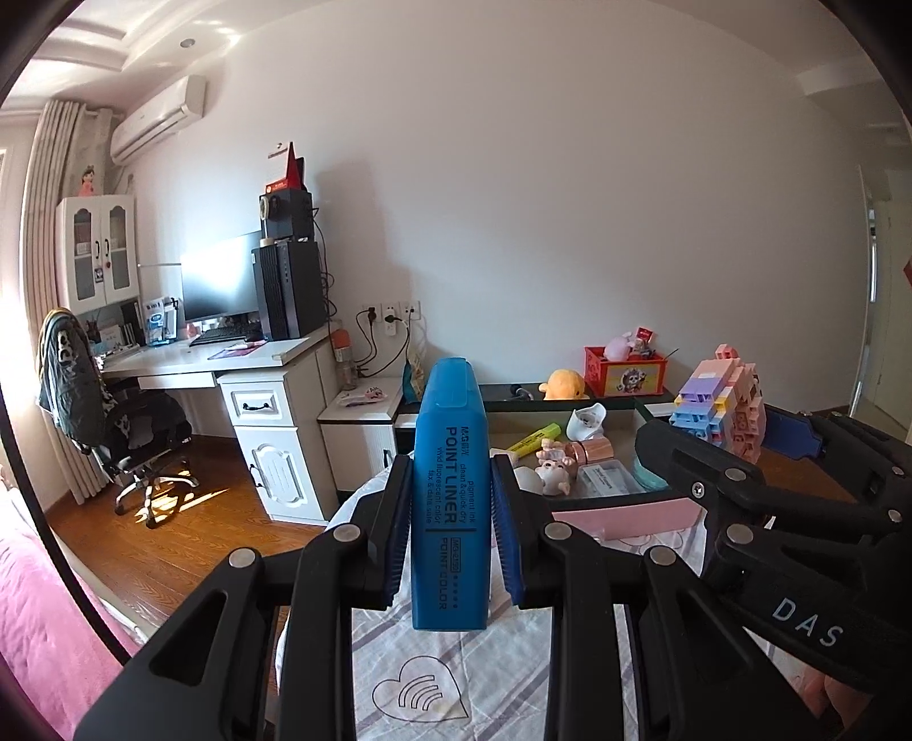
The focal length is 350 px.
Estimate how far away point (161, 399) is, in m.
1.313
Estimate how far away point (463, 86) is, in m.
1.168
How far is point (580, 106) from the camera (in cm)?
115.7
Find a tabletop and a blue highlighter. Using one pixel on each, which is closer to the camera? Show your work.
Tabletop: at (398, 671), depth ~ 19.2 cm
Blue highlighter: at (450, 501), depth ~ 10.2 cm
Comparison: 10.2 < 19.2
Closer: blue highlighter
